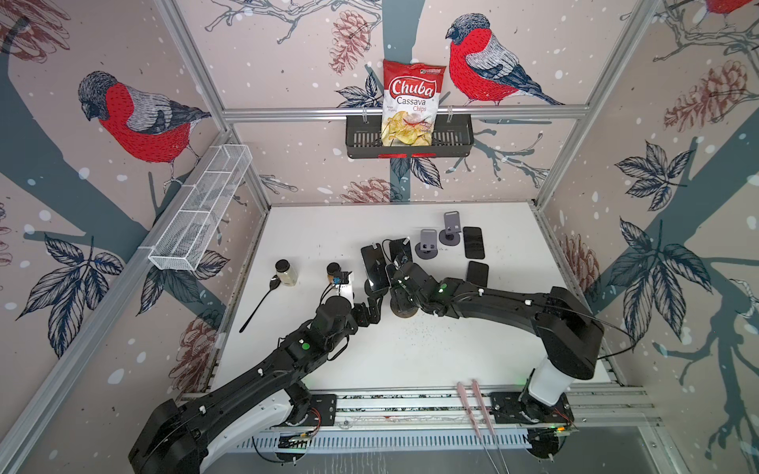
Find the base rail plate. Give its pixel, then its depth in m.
(487, 417), 0.715 m
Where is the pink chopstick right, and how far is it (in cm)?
(475, 387), 79.5 cm
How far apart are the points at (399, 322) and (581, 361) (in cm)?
53.8
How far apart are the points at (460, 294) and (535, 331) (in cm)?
14.6
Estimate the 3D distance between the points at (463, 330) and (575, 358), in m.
0.450
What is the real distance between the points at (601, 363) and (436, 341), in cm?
47.1
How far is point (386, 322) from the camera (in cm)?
89.6
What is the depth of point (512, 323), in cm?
52.3
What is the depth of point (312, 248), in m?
1.093
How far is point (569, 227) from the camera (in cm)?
112.4
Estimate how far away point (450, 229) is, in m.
1.071
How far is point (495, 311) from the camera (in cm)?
53.6
